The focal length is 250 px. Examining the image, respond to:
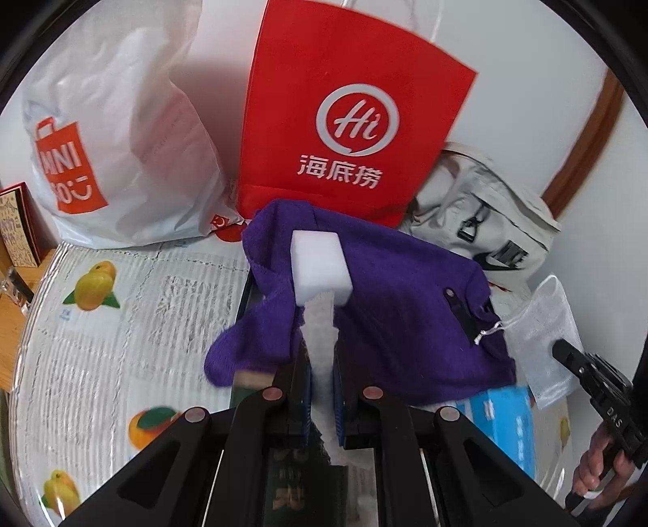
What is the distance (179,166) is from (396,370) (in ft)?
0.956

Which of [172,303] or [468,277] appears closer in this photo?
[172,303]

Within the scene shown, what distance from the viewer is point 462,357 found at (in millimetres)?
270

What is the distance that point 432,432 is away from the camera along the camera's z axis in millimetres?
63

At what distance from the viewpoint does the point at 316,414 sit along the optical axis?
0.101 metres

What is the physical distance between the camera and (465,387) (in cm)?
21.3

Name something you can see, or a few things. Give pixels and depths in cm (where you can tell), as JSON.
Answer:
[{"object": "white plastic shopping bag", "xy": [113, 134]}, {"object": "white sponge block", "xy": [322, 264], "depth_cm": 23.9}, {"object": "purple towel", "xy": [405, 308], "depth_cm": 29.0}]

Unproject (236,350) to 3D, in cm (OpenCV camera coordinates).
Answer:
(-6.3, 5.2, 17.6)

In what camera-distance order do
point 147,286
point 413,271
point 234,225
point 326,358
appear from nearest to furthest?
1. point 326,358
2. point 147,286
3. point 234,225
4. point 413,271

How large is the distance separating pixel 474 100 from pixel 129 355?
584 millimetres

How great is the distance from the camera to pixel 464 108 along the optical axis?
0.289 meters

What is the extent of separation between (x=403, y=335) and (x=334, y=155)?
0.215m

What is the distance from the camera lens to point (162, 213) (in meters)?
0.204

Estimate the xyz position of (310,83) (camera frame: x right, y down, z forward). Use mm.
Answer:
(-8, -183, 177)

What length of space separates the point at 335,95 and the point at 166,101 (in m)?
0.152

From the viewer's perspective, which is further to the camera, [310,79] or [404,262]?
[404,262]

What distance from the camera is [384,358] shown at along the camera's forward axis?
0.795 ft

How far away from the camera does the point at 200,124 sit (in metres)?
0.189
